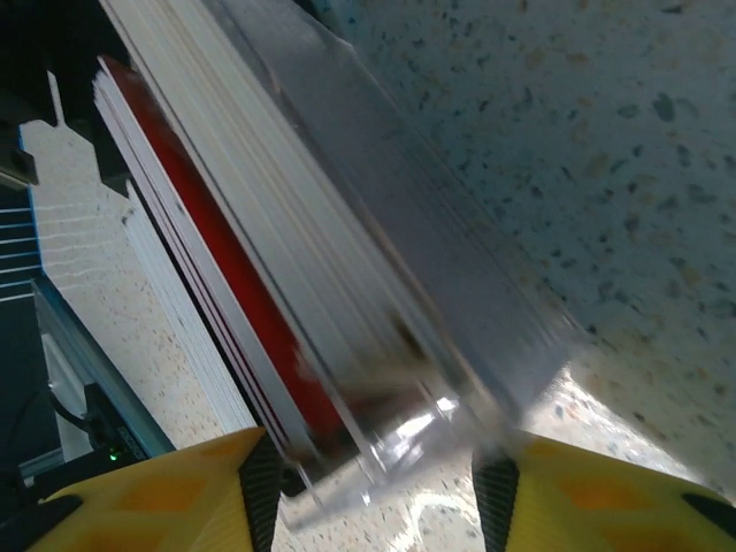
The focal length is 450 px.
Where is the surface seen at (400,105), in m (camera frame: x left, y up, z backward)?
(-0.008, 0.047, -0.121)

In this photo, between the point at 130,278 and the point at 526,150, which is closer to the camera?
the point at 526,150

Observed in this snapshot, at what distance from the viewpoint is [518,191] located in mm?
103

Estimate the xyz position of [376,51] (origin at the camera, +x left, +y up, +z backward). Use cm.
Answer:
(-0.2, 6.3, -12.2)

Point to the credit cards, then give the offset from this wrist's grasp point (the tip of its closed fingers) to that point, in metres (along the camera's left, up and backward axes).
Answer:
(219,253), offset (0.034, 0.040, -0.004)

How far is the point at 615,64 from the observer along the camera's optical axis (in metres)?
0.085

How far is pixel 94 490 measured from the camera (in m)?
0.065

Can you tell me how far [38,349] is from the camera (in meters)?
0.595

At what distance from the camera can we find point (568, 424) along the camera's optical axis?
0.106 meters

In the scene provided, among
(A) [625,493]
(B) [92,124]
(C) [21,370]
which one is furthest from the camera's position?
(C) [21,370]

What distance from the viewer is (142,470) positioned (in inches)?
2.78

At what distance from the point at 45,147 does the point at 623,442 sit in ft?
1.519

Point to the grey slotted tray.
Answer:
(437, 265)

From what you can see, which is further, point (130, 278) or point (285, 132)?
point (130, 278)

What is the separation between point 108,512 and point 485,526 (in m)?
0.066

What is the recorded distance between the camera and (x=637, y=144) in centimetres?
8.5

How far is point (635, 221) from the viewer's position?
0.088m

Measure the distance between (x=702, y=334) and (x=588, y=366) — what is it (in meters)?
0.023

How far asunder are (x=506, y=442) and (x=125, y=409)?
36.7 centimetres
